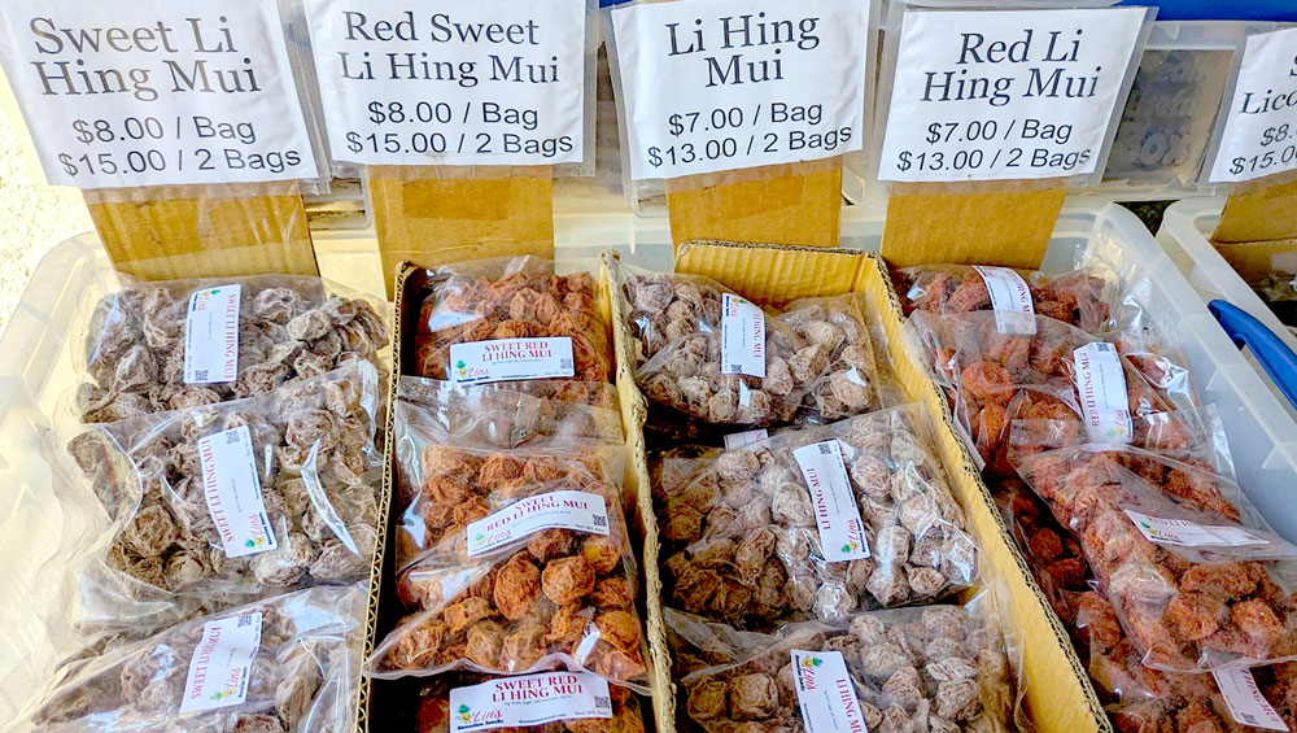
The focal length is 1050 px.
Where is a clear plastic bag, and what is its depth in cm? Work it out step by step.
Location: (267, 467)
Endpoints: (83, 579), (376, 449)
Size in the image = sqrt((376 - 83)^2 + (579 - 449)^2) = 321 px
Actual size: about 19.9 cm
Depth = focal length * actual size / size in the image = 1050 * 19.9 / 321 = 65.1 cm
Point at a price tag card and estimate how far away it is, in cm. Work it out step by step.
Location: (1005, 94)
Endpoints: (886, 127), (1132, 55)
Size in the image = sqrt((1132 - 886)^2 + (127 - 55)^2) = 256 px
Actual size: about 18.2 cm
Depth = focal length * actual size / size in the image = 1050 * 18.2 / 256 = 74.6 cm
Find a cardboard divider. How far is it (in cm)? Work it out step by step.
Location: (205, 231)
Endpoints: (96, 226), (309, 234)
Size in the image = sqrt((309 - 96)^2 + (234 - 226)^2) = 213 px
Actual size: about 15.5 cm
Depth = focal length * actual size / size in the image = 1050 * 15.5 / 213 = 76.4 cm
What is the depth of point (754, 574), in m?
0.67
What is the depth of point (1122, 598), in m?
0.63
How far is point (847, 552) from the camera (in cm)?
67.4
